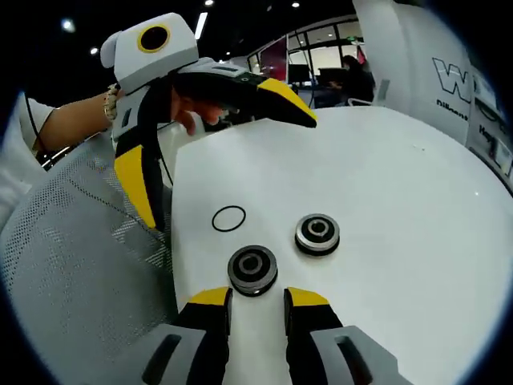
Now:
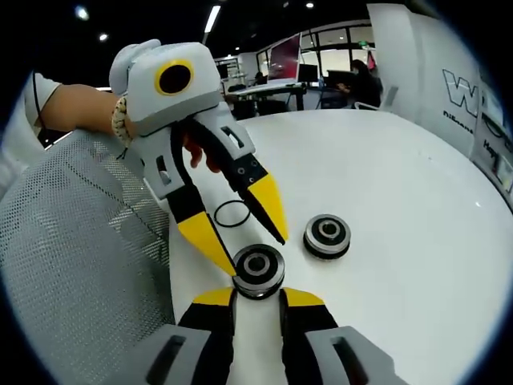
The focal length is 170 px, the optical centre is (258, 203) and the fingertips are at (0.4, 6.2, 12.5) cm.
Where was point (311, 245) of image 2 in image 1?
[301, 244]
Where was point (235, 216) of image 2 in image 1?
[231, 221]
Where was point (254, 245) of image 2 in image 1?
[248, 247]
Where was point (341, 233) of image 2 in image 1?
[329, 230]
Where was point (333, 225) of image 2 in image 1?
[322, 224]
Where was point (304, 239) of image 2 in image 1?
[294, 238]
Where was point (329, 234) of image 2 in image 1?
[317, 232]
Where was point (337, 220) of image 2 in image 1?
[326, 219]
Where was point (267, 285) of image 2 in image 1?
[262, 282]
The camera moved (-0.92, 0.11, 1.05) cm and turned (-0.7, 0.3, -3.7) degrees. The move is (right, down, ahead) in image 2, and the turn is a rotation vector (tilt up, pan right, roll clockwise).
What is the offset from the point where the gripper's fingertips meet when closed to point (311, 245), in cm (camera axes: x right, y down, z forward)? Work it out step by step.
Same point in image 1: (301, 244)
Lens distortion: small
Corrected for the turn = (301, 244) rotated by (0.7, -0.3, 3.7) degrees = (297, 244)
Shift in x = 297 − 311 = -14 px
Pixels from centre = 297 − 258 = 39 px
Depth = (focal length × move right − pixels from centre × move ahead) / shift = (170 × (-0.92) − 39 × 1.05) / (-14) = (-156.4 − 40.95) / (-14) = -197.35 / (-14) = 14.1 cm
Right of the camera ≈ 4.7 cm
Down from the camera ≈ 3.7 cm
Offset = (right, down, depth) − fingertips = (4.7, 3.7, 14.1) − (0.4, 6.2, 12.5) = (4.3, -2.5, 1.6) cm
Is that point where the fingertips would close? no
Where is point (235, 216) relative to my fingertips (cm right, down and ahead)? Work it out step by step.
Same point in image 1: (231, 221)
Lens distortion: small
Corrected for the turn = (231, 221) rotated by (0.7, -0.3, 3.7) degrees = (229, 217)
Shift in x = 229 − 235 = -6 px, too small to triangulate
Estimated depth ≈ 18.8 cm
Right of the camera = (x − centre x) × depth / focal length = (235 − 258) × 18.8 / 170 = -2.5 cm
Down from the camera = (y − centre y) × depth / focal length = (216 − 203) × 18.8 / 170 = 1.4 cm
Offset = (right, down, depth) − fingertips = (-2.5, 1.4, 18.8) − (0.4, 6.2, 12.5) = (-2.9, -4.8, 6.3) cm
Is that point where the fingertips would close? no
